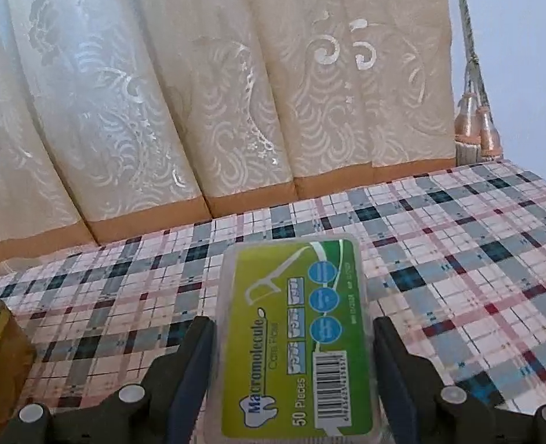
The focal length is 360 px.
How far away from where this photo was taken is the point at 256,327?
109mm

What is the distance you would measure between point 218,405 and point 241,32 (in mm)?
309

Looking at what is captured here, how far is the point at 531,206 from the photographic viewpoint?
0.29 meters

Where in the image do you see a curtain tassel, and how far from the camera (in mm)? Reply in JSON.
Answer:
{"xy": [480, 129], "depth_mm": 403}

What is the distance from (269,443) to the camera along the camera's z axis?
0.276ft

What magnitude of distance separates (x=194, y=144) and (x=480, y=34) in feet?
1.27

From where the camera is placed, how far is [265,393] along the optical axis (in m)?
0.09

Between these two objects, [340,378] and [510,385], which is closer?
[340,378]

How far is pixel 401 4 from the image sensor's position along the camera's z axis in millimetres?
290

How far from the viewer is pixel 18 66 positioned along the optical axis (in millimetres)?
286

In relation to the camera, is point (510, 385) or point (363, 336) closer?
point (363, 336)

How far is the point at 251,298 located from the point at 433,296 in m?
0.16

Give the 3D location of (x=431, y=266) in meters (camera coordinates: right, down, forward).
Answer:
(0.121, 0.033, 0.251)

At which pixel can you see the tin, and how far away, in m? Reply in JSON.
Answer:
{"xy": [8, 338], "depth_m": 0.211}

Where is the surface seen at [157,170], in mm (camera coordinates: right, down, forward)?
(-121, -54, 357)

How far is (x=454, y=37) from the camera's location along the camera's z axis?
364mm

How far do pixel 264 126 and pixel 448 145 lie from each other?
218 mm

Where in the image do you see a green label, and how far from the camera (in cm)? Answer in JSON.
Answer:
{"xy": [298, 344], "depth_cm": 10.2}

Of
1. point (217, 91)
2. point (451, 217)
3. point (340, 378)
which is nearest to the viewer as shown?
point (340, 378)

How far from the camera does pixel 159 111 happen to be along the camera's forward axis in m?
0.33
